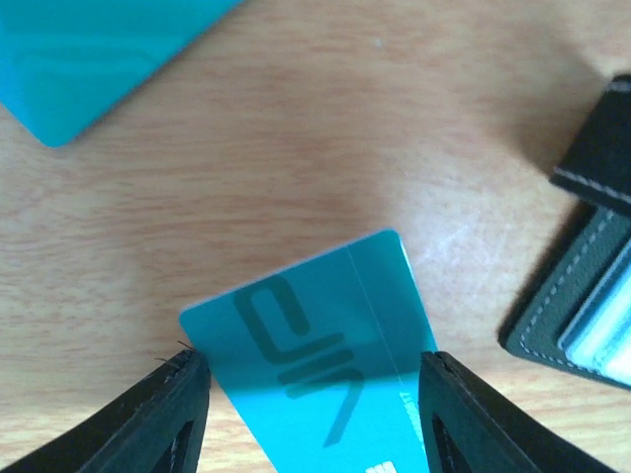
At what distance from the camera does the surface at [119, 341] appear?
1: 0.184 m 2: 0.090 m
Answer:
2
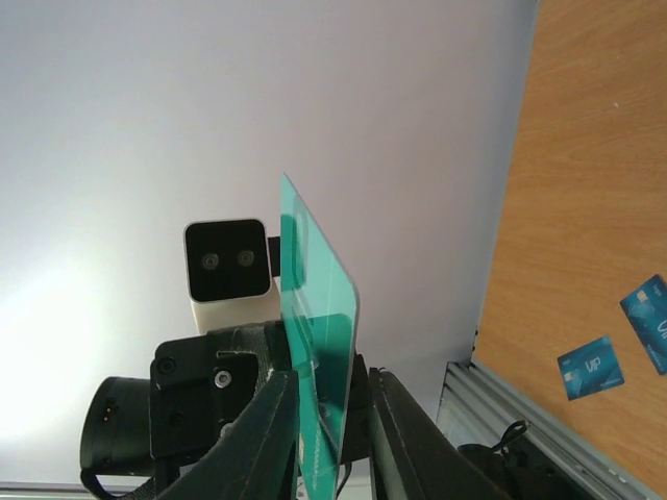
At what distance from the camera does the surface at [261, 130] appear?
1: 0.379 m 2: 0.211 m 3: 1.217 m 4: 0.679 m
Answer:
4
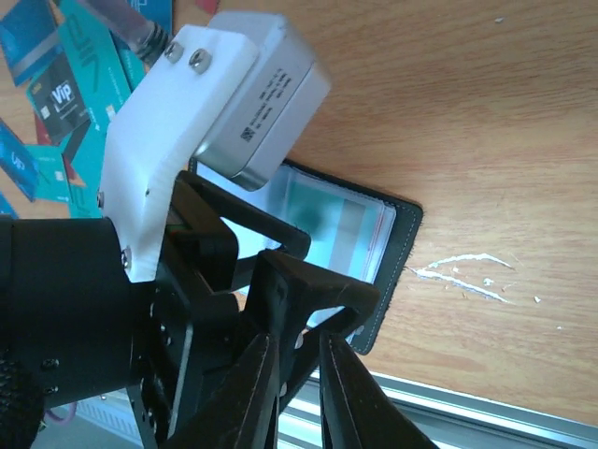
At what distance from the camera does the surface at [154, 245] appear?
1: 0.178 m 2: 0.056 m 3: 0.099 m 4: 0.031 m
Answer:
3
